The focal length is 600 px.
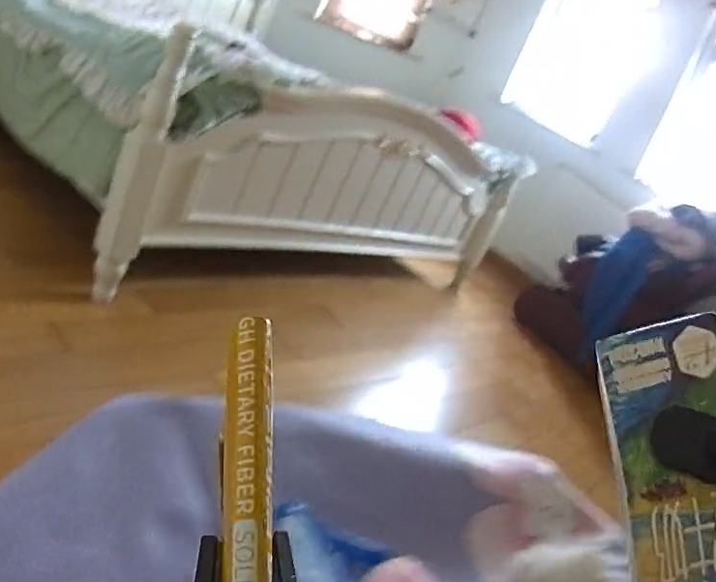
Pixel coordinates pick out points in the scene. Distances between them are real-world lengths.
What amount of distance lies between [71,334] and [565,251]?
2870 millimetres

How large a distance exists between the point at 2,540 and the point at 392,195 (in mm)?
2002

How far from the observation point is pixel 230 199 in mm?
1576

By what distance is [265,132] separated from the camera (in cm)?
152.7

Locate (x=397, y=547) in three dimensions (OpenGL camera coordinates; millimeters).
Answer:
(23, -128, -285)

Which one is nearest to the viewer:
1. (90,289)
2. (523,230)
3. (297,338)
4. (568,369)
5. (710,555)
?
(710,555)

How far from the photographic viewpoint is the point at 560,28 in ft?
11.469

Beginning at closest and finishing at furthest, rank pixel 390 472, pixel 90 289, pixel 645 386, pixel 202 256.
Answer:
pixel 645 386
pixel 390 472
pixel 90 289
pixel 202 256

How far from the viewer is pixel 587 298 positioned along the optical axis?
2.609 meters

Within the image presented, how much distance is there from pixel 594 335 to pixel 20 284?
7.477 feet

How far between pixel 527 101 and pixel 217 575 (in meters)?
3.939

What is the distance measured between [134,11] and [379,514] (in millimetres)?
3053

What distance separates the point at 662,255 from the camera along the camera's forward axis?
2.439 m

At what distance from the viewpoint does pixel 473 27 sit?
373.1cm

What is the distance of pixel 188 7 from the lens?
317.4cm

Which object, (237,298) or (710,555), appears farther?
(237,298)

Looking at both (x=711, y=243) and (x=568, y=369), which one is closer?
(x=711, y=243)

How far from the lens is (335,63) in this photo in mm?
3837

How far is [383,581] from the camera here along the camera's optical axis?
0.222 meters

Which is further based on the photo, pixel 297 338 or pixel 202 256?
pixel 202 256

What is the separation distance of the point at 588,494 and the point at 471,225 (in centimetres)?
134.5

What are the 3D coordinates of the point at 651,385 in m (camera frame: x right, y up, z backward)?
(0.108, -0.028, -0.197)

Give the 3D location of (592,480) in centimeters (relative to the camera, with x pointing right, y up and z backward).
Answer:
(79.6, -57.4, -180.2)
